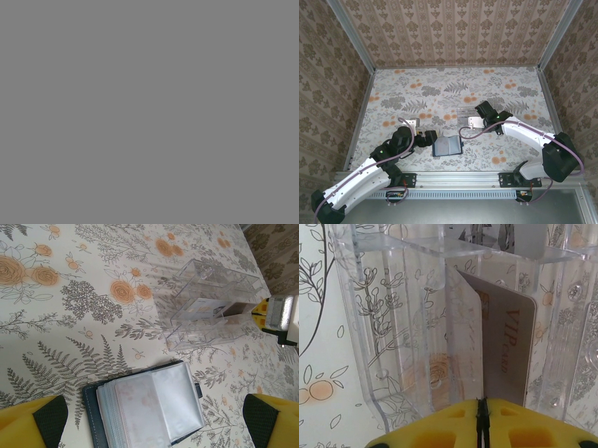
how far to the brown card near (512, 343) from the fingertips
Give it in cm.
around 3 cm

